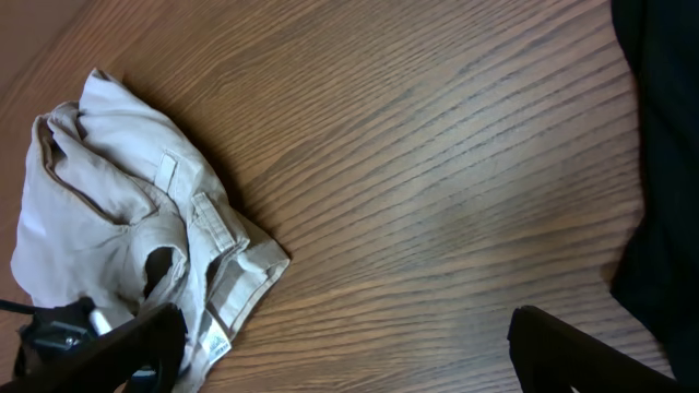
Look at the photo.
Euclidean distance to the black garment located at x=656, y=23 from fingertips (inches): 8.5
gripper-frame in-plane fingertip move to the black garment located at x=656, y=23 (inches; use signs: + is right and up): (6.2, 3.0)
